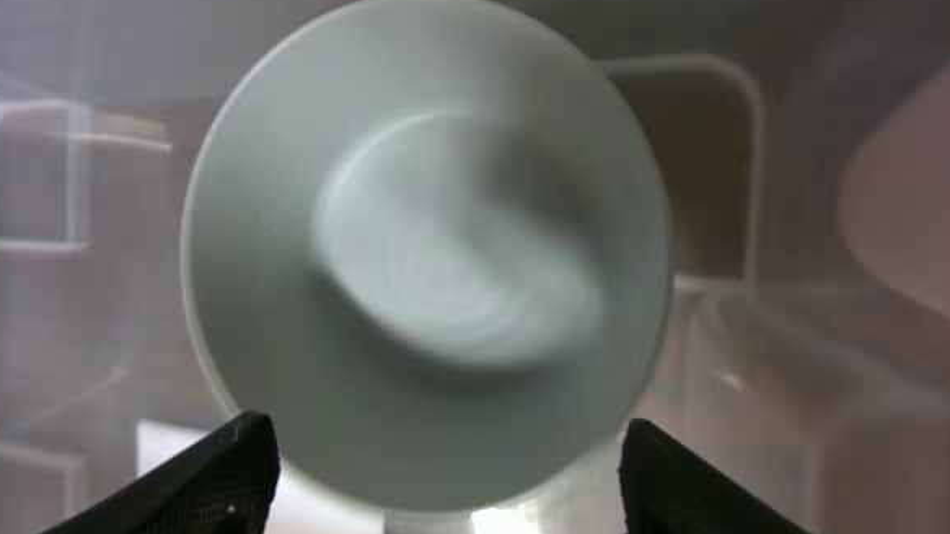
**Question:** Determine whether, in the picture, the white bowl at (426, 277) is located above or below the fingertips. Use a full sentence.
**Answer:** In the picture, the white bowl at (426, 277) is above the fingertips.

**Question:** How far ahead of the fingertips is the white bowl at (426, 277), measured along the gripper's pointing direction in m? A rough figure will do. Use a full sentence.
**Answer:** The white bowl lies ahead of the gripper tips, along the gripper axis, by 0.09 m.

